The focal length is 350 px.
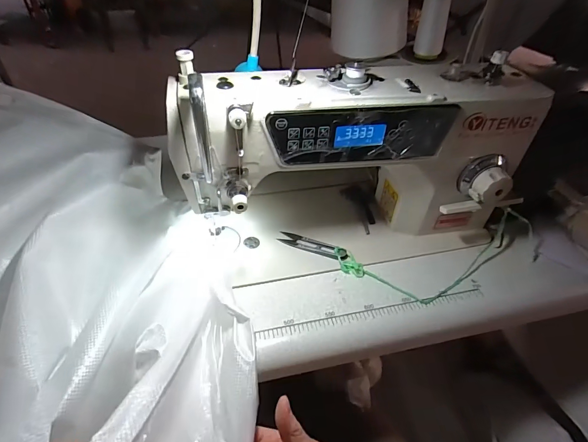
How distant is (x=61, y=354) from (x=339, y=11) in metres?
0.72

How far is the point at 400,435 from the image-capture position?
520 millimetres

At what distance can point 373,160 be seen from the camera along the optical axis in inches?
15.76

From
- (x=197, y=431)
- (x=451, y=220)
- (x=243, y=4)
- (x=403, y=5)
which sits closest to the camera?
(x=197, y=431)

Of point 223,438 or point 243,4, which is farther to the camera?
point 243,4

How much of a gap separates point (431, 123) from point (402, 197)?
5.05 inches

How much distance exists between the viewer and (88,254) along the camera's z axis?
0.40 meters

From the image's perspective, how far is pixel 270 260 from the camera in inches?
18.52

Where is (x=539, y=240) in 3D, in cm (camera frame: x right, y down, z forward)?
(34.4, 2.8, 48.8)

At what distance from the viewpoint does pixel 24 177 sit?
418 millimetres

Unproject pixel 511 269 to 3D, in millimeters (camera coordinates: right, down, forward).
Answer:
(288, 64, 463)

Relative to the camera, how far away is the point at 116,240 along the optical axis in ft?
1.42

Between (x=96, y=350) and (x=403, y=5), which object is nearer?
(x=96, y=350)

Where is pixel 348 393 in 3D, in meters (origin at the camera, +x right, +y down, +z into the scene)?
(0.083, 0.263, 0.531)

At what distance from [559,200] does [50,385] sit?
67.9cm

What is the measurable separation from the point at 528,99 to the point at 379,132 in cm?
17.1

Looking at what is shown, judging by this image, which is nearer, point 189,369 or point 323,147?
point 189,369

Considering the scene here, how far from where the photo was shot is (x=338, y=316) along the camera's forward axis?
412 mm

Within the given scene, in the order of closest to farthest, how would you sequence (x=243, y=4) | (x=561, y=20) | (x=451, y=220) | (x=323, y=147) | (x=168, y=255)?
(x=323, y=147), (x=168, y=255), (x=451, y=220), (x=561, y=20), (x=243, y=4)

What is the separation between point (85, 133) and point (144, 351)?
1.184ft

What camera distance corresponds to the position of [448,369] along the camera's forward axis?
687mm

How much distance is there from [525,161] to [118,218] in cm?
58.7

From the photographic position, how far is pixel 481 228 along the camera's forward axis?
1.674 feet
